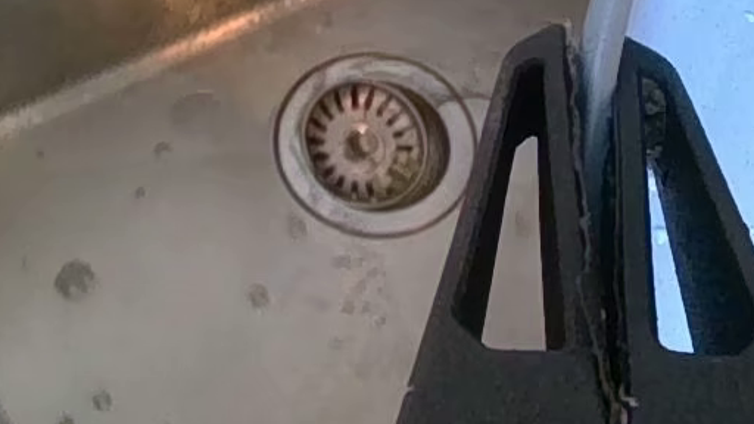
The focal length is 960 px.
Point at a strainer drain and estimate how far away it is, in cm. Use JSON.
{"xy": [371, 139], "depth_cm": 54.2}
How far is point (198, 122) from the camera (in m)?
0.518
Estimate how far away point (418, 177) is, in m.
0.539
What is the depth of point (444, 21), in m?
0.580
